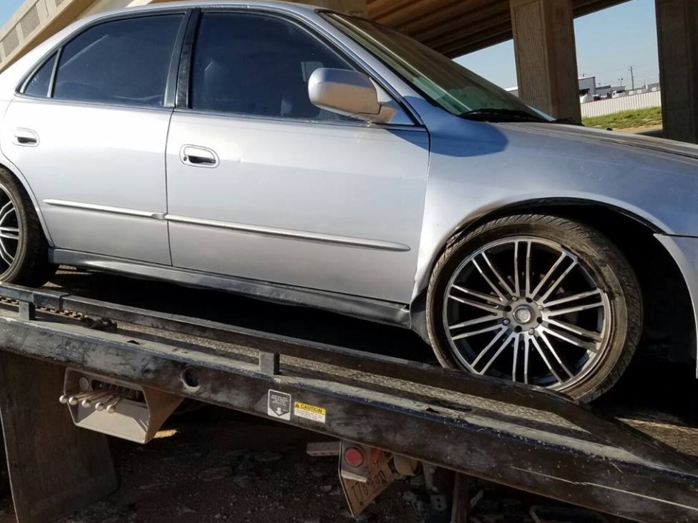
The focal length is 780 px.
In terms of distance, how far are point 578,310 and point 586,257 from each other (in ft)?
0.59

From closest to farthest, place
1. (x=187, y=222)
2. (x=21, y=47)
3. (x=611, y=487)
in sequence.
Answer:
(x=611, y=487) < (x=187, y=222) < (x=21, y=47)

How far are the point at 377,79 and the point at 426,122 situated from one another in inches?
12.2

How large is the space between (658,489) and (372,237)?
127 cm

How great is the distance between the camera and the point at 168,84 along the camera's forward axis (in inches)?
138

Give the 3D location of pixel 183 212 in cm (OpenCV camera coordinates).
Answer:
(-70, -21, 330)

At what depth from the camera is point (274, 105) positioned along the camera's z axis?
128 inches

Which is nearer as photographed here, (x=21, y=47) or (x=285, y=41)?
(x=285, y=41)

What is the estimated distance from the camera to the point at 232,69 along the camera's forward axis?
11.2 feet

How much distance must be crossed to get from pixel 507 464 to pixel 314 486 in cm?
192

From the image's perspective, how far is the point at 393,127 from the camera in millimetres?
2920

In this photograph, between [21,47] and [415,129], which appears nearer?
[415,129]

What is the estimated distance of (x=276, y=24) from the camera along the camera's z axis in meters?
3.37

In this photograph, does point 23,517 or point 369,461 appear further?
point 23,517

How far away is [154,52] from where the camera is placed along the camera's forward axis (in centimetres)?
365

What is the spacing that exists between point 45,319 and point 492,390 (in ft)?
6.84

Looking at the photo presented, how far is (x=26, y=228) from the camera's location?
3726mm

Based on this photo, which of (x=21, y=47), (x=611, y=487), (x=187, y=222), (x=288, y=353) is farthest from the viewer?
(x=21, y=47)

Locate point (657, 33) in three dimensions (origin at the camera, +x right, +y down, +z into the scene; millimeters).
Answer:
(7084, -5239, 18229)

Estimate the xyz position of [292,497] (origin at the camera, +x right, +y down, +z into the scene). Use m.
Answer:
(-0.29, 1.20, 3.96)

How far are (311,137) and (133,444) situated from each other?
2.66m

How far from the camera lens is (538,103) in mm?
14910

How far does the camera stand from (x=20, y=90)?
12.9 ft
